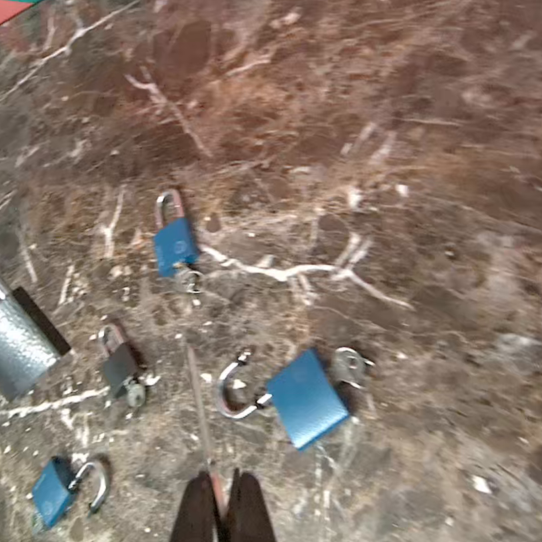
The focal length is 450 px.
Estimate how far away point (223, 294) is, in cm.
34.1
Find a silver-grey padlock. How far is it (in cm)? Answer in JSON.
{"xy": [15, 352], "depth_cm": 15.5}
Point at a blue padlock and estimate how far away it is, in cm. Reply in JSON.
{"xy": [303, 397], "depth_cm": 27.0}
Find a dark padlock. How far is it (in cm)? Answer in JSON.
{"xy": [121, 369], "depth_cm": 36.5}
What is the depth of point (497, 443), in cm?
22.4
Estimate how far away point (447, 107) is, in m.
0.280
